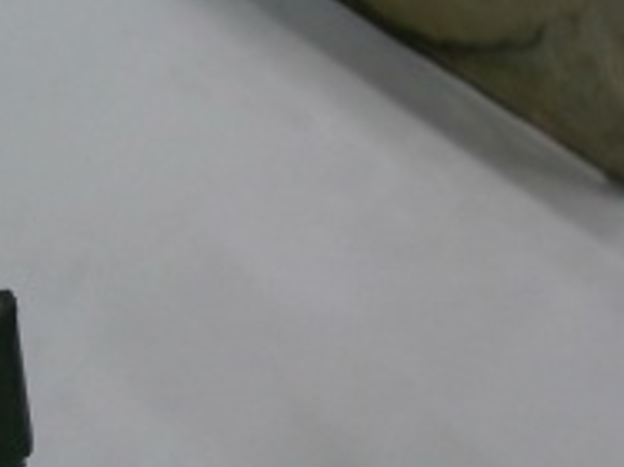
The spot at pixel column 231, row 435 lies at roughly 0.176 metres from the camera.
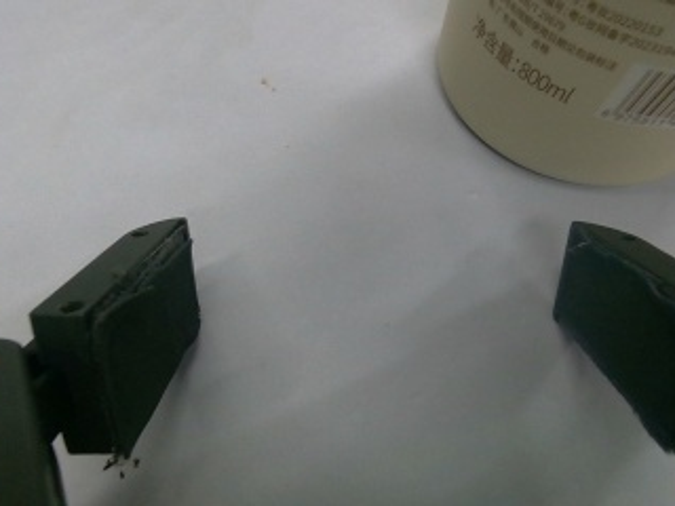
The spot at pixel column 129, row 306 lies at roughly 0.070 metres from the camera.
